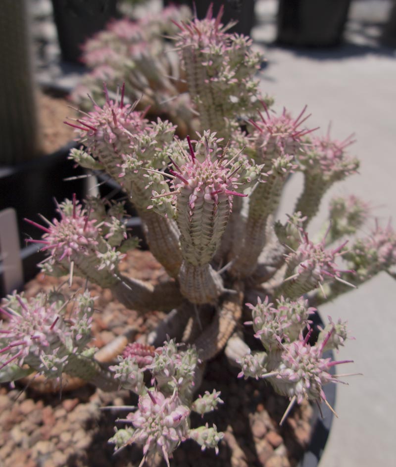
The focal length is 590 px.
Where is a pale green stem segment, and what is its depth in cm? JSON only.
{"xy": [261, 217], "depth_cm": 54.1}
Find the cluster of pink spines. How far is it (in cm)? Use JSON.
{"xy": [110, 120], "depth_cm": 47.5}
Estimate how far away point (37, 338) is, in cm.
46.7
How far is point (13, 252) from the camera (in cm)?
65.2
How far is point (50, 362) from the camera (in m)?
0.463
